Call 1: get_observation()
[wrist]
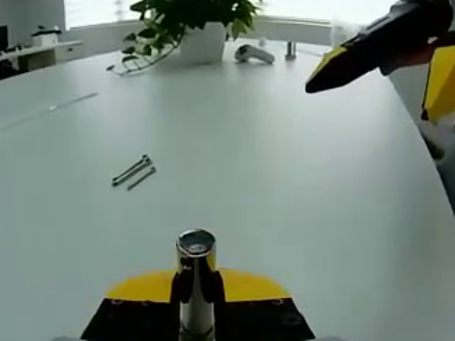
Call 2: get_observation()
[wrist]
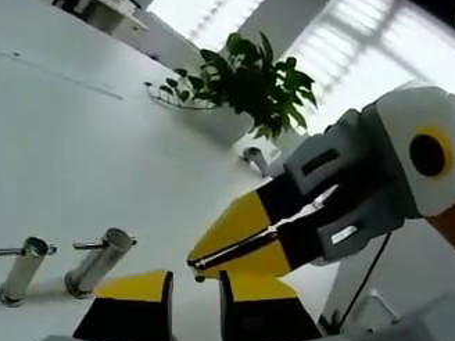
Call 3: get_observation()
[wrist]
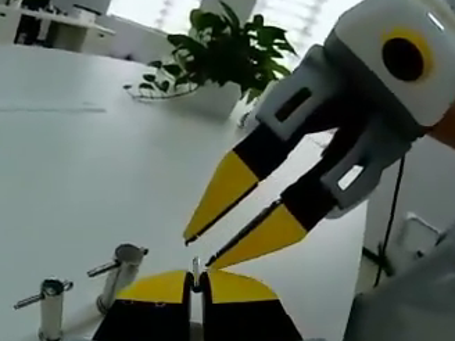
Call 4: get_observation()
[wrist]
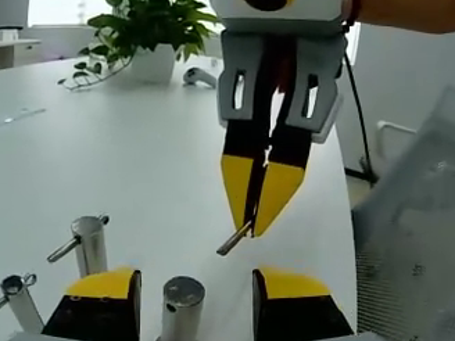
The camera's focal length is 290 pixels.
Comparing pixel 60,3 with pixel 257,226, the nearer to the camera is pixel 257,226.
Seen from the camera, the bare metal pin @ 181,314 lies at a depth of 124 mm.
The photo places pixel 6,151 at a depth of 325 mm.
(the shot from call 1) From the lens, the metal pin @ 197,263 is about 97 mm away.
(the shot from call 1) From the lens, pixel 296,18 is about 2121 mm away.
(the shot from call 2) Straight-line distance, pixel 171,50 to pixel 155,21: 667 mm.
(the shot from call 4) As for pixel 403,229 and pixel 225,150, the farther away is pixel 403,229.
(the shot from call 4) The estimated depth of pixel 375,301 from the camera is 224 mm.
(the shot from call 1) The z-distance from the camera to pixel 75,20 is 3242 mm.
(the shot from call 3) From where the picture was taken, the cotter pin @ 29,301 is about 117 mm away.
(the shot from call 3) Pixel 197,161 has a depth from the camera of 541 mm.
